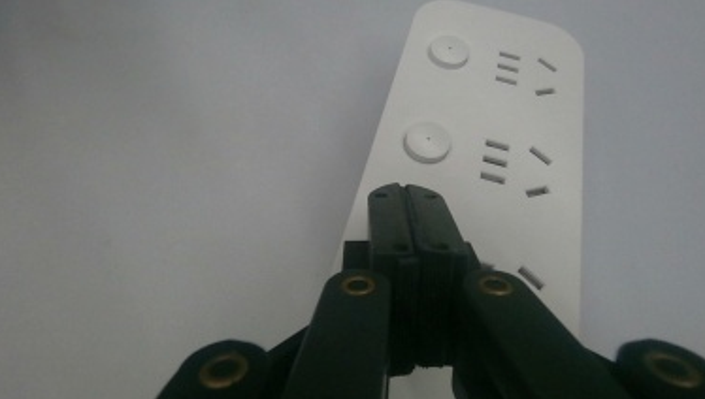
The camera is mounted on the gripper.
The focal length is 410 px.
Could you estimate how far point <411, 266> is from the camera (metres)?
It's roughly 0.071 metres from the lens.

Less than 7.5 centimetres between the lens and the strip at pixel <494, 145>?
No

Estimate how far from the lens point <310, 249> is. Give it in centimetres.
About 14.6 centimetres.

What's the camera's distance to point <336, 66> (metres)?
0.187 metres or so.

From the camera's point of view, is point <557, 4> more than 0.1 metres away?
Yes

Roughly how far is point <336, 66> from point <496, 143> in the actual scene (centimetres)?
Estimated: 8.7 centimetres.

